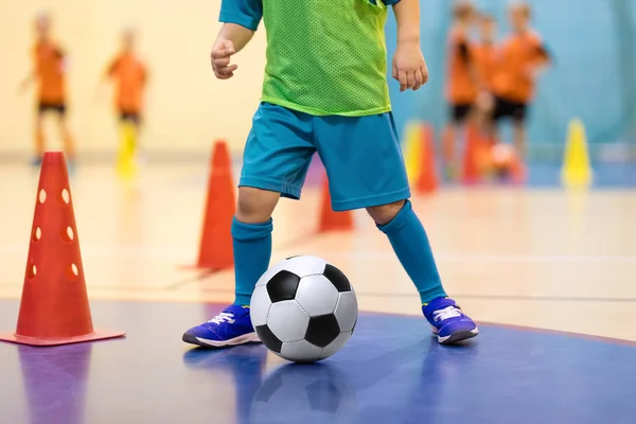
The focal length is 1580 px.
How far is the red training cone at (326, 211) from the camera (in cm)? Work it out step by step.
Edges: (326, 176), (326, 232)
Actual size ≈ 35.5 cm
Apparent size = 232 − 176 = 56 px
Depth = focal length × actual size ÷ apparent size = 1580 × 35.5 ÷ 56 = 1001.6 cm
